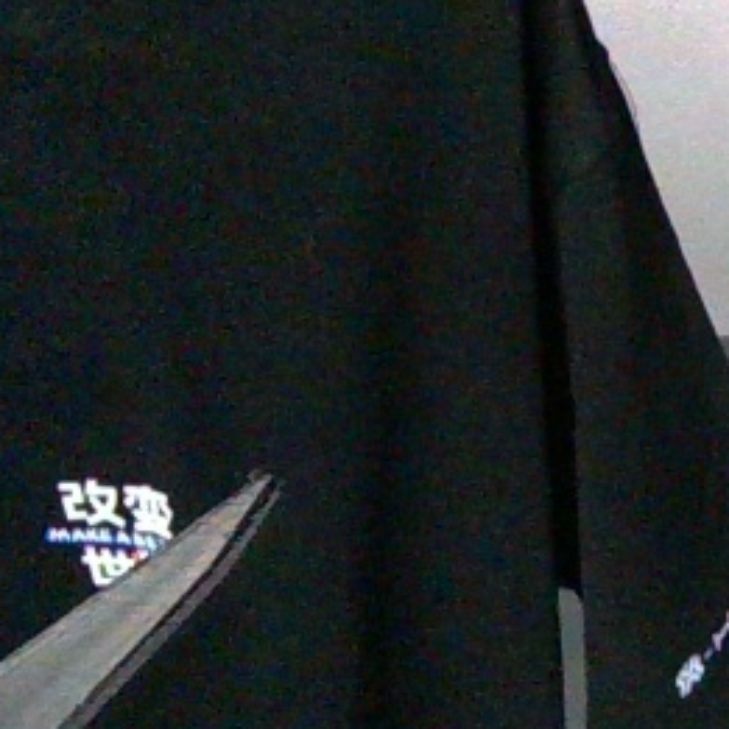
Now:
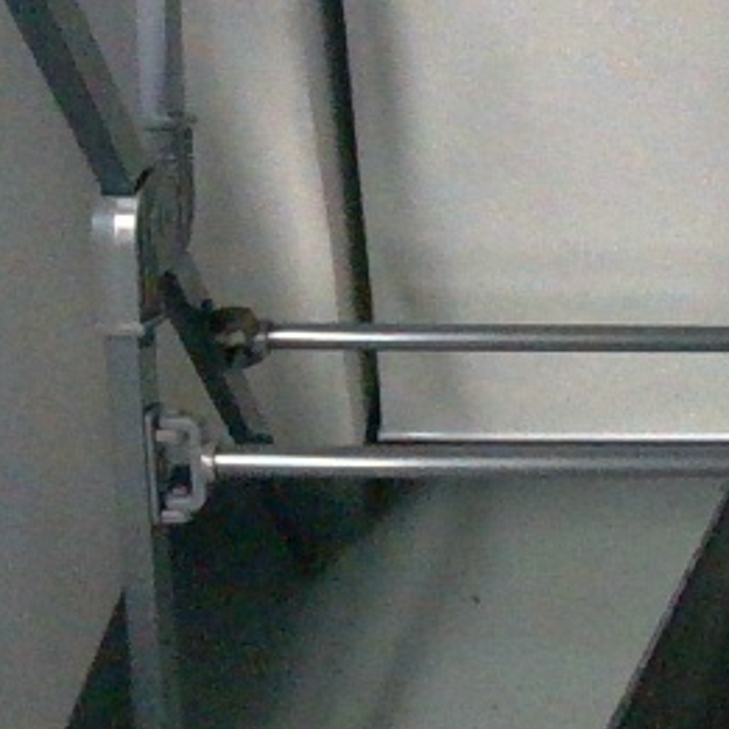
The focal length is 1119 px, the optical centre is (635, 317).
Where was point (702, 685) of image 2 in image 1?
on the gripper
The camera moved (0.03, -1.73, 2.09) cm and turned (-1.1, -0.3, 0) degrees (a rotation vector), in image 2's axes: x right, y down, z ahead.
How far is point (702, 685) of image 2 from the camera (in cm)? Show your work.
Match in image 1: it moves with the camera, so can't triangulate
Depth ≈ 7.3 cm
